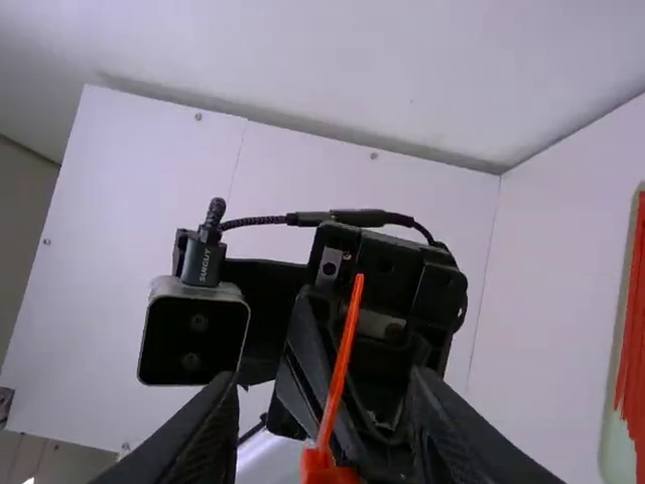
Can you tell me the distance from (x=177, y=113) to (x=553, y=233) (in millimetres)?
809

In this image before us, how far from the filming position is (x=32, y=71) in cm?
97.0

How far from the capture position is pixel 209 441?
7.2 centimetres

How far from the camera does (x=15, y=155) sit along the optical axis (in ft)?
5.38

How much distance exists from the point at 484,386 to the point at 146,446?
32.85 inches

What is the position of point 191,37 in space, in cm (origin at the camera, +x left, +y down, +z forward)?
(23.3, -36.9, 69.2)

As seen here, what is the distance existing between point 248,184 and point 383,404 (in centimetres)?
78.4

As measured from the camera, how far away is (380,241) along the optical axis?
170 mm

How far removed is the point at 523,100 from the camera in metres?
0.65

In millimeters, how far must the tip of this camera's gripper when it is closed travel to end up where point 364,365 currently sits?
61

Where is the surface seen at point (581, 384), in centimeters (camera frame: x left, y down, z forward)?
(-34.6, 18.6, 52.6)

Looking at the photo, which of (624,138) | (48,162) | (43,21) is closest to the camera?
(624,138)

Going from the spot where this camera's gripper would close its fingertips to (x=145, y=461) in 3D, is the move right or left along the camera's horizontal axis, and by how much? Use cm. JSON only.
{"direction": "left", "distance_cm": 2.7}

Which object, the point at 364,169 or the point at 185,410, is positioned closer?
the point at 185,410

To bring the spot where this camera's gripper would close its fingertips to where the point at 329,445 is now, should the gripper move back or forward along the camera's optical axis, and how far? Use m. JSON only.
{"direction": "forward", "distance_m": 0.019}

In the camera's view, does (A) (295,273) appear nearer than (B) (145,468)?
No

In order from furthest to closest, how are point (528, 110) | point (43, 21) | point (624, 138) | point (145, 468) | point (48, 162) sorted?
point (48, 162) → point (43, 21) → point (528, 110) → point (624, 138) → point (145, 468)

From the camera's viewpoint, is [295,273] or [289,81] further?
[289,81]

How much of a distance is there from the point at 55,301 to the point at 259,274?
2.790 feet

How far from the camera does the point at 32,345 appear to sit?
2.696ft

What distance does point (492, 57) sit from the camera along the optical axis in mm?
574

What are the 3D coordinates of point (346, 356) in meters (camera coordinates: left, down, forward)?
(-0.007, 0.037, 0.132)

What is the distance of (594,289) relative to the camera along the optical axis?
0.54 metres

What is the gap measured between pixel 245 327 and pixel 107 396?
2.683 feet

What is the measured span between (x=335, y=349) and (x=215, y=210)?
7.8cm

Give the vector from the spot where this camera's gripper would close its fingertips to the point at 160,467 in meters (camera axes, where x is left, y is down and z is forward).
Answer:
(0.024, -0.003, -0.039)

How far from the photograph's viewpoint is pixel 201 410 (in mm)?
72
